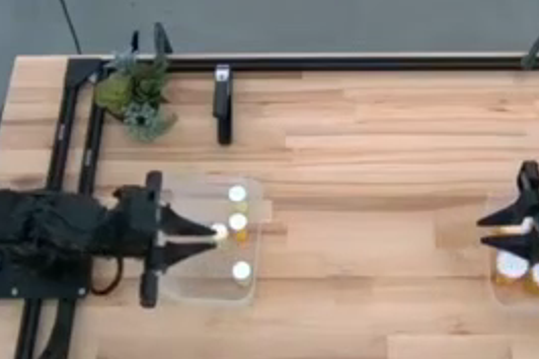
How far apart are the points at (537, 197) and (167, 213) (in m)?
0.50
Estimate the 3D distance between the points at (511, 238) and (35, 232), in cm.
60.5
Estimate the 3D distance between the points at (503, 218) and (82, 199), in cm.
54.4
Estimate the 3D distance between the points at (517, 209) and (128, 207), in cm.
50.9
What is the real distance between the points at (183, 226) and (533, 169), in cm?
48.6
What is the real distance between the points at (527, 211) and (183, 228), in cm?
47.5
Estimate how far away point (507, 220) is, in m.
0.89
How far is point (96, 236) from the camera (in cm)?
83.1
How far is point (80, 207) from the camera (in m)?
0.77
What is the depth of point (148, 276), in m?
0.82
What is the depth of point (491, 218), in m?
0.87
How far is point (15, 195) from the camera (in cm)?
82.0
